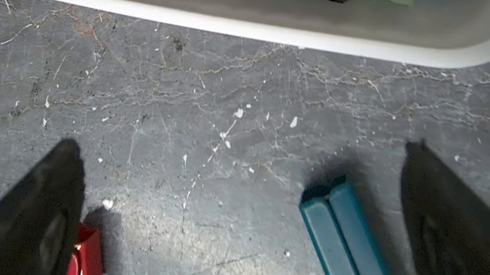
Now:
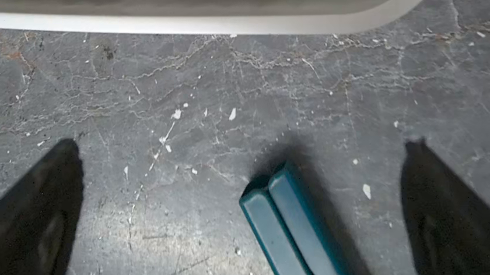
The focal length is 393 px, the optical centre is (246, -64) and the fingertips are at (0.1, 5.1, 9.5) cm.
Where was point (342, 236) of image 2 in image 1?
[392, 256]
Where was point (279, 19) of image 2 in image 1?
[349, 39]
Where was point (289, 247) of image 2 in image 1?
[346, 258]
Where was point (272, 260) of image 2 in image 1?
[327, 267]
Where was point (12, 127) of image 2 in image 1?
[79, 100]
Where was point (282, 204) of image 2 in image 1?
[341, 216]
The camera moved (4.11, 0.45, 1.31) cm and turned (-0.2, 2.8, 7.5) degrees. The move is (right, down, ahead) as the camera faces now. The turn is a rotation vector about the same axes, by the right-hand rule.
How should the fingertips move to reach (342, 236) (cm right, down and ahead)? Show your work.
Match in image 1: (392, 256)
Lens distortion: small
With the camera's turn undone = (392, 256) rotated by (0.2, -2.8, -7.5) degrees = (409, 228)
Parallax in x = 409 − 342 = 67 px
Pixels from centre = 409 − 246 = 163 px
Depth = (focal length × move right − pixels from centre × move ahead) / parallax = (393 × 4.11 − 163 × 1.31) / 67 = (1615.23 − 213.53) / 67 = 1401.7 / 67 = 20.9 cm
Right of the camera ≈ 5.2 cm
Down from the camera ≈ 14.9 cm
From the fingertips = (right, down, depth) − fingertips = (5.2, 14.9, 20.9) − (0.1, 5.1, 9.5) = (5.1, 9.8, 11.4) cm
Would the fingertips close on that exact spot? no
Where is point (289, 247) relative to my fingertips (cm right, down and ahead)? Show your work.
Match in image 1: (346, 258)
Lens distortion: small
With the camera's turn undone = (346, 258) rotated by (0.2, -2.8, -7.5) degrees = (366, 237)
Parallax in x = 366 − 289 = 77 px
Pixels from centre = 366 − 246 = 120 px
Depth = (focal length × move right − pixels from centre × move ahead) / parallax = (393 × 4.11 − 120 × 1.31) / 77 = (1615.23 − 157.2) / 77 = 1458.03 / 77 = 18.9 cm
Right of the camera ≈ 2.1 cm
Down from the camera ≈ 14.0 cm
From the fingertips = (right, down, depth) − fingertips = (2.1, 14.0, 18.9) − (0.1, 5.1, 9.5) = (2.0, 8.9, 9.4) cm
Would the fingertips close on that exact spot? no
